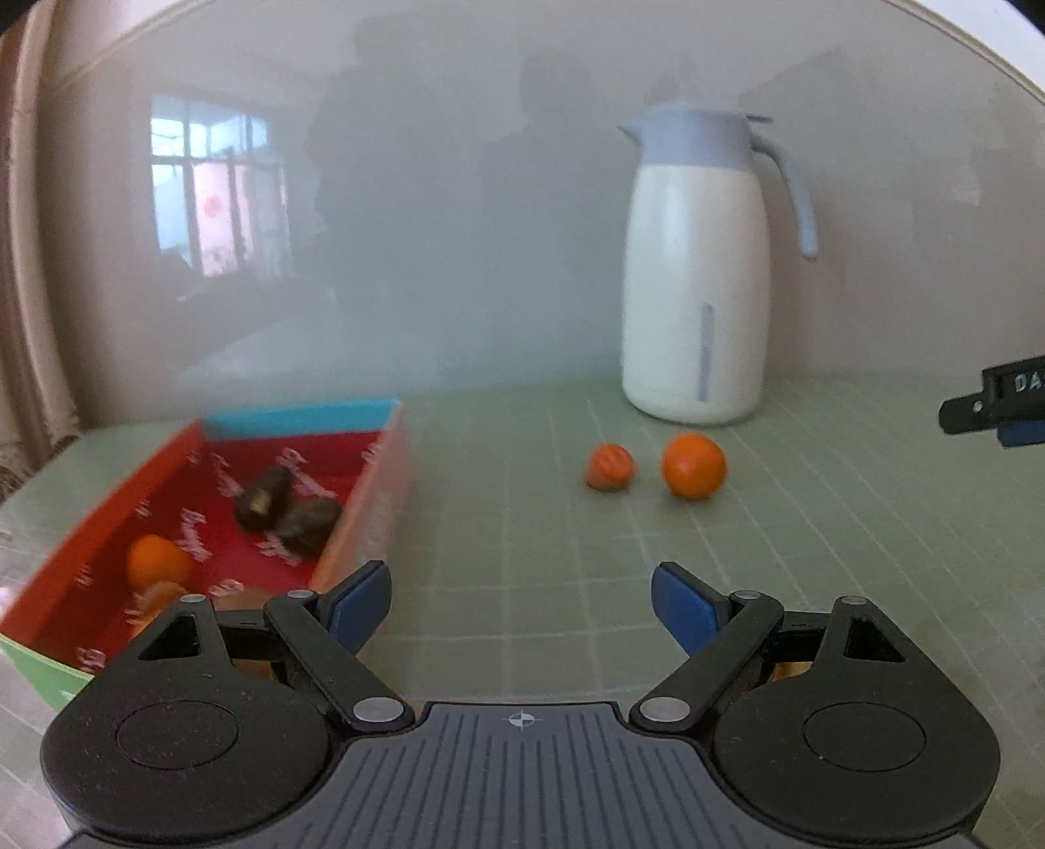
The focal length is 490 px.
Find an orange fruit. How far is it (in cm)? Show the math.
Pixel: (691, 464)
Endpoints: (669, 489), (715, 443)
Size in pixels = √((715 - 669)² + (489 - 443)²) = 65 px
Actual size ≈ 3.9 cm
Distance = focal length × actual size / size in pixels = 490 × 3.9 / 65 = 29.4 cm
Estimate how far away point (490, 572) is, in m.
0.247
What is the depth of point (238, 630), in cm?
8.2
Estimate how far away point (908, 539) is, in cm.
22.9
